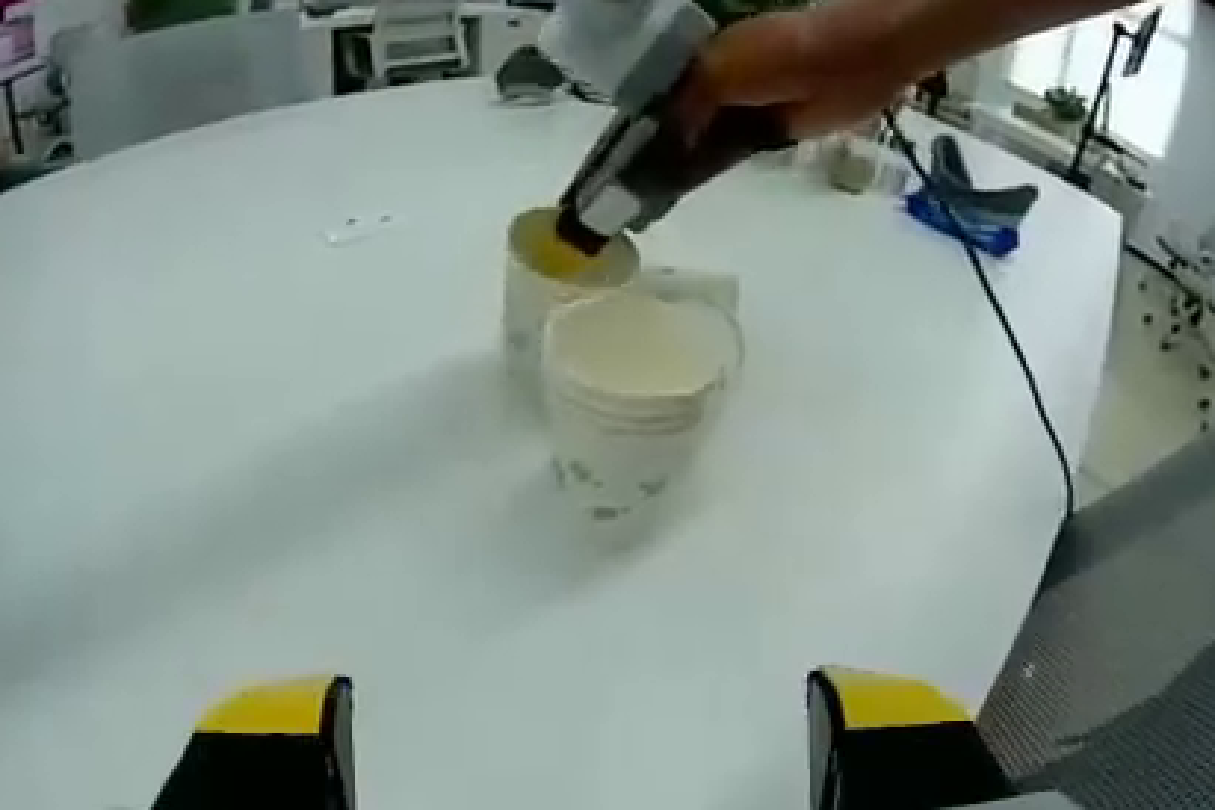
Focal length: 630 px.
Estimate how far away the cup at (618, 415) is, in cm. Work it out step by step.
True size ≈ 7.3 cm
Opposite edges: (548, 415), (716, 415)
Apparent size = 716 − 548 = 168 px
Distance from the camera = focal length × true size ÷ apparent size = 630 × 7.3 ÷ 168 = 27.4 cm
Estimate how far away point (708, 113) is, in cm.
28.7
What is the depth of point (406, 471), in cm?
32.4
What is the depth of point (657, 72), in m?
0.273
